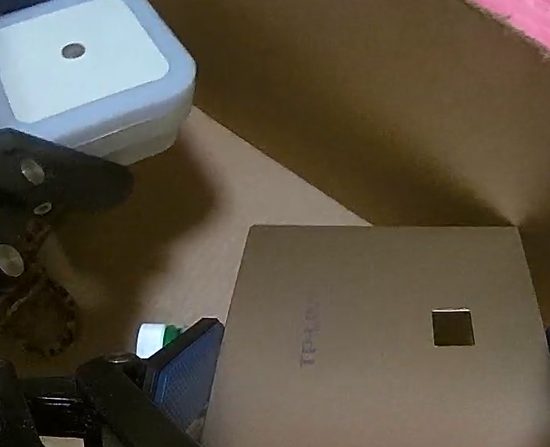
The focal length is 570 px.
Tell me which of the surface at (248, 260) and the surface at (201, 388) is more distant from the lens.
surface at (248, 260)
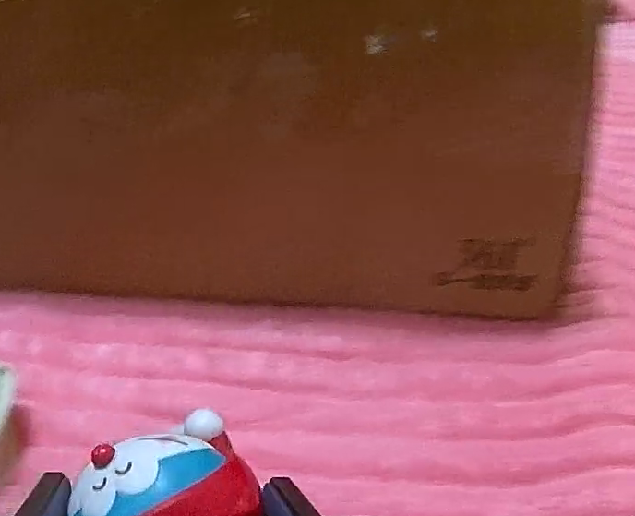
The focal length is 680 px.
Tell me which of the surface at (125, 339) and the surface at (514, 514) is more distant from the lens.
surface at (125, 339)
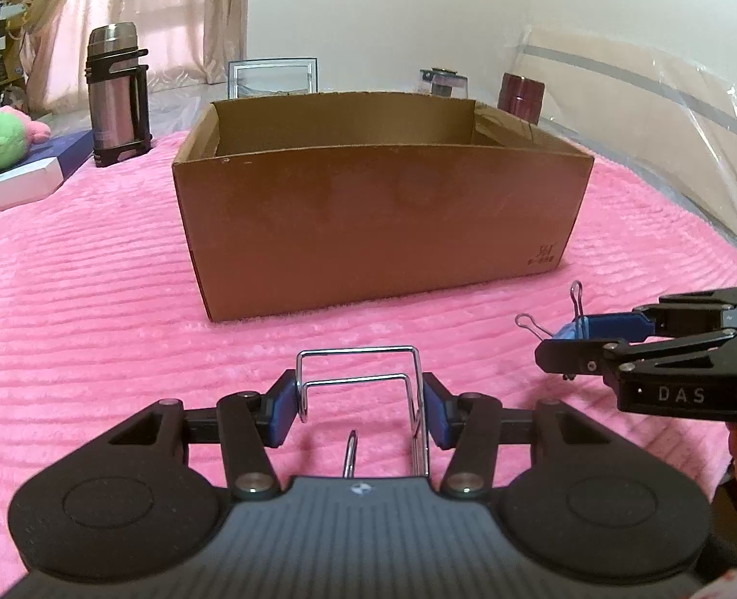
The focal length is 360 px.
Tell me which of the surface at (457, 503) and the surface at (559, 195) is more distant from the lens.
surface at (559, 195)
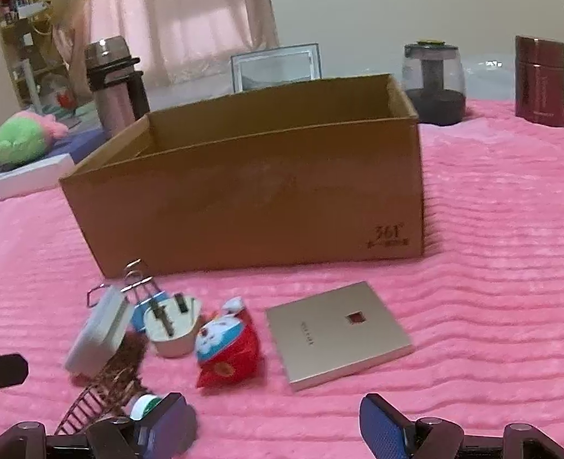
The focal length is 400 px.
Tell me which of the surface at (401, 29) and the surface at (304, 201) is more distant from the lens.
surface at (401, 29)
